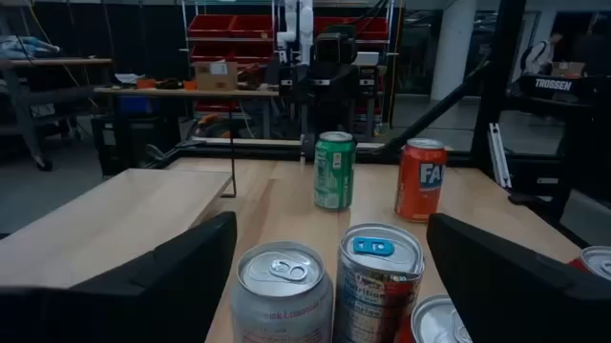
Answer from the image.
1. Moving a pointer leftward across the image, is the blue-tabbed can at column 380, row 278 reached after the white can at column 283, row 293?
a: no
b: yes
a: no
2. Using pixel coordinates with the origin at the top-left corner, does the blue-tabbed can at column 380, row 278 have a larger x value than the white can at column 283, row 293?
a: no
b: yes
b: yes
